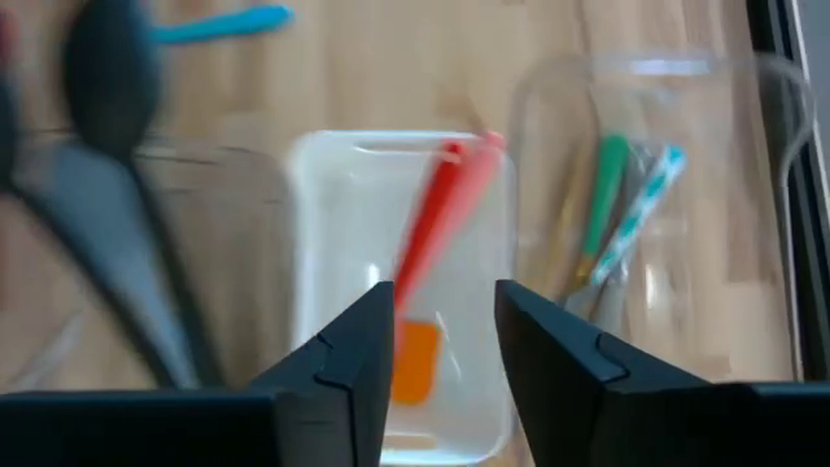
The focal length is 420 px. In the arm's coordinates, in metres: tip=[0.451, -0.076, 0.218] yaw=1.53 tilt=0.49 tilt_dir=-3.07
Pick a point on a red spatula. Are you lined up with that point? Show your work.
Red spatula: pixel (435, 222)
Spot straight below the gripper: (444, 290)
Gap right in the image ≈ -0.006 m
Gap up in the image ≈ 0.044 m
Image right, in the arm's axes = (cos(yaw), sin(yaw)) = (cos(1.53), sin(1.53)) = (0.041, 0.999)
Image up, in the arm's axes = (-sin(yaw), cos(yaw)) = (-0.999, 0.041)
Move = gap right × image right + gap up × image up = -0.006 × (0.041, 0.999) + 0.044 × (-0.999, 0.041) = (-0.044, -0.004) m
Target = tip + move = (0.451, -0.076) + (-0.044, -0.004) = (0.407, -0.080) m
Length of the move = √((-0.044)² + (-0.004)²) = 0.044 m
Lined up (within 0.02 m)? 0.044 ≥ 0.02, so no
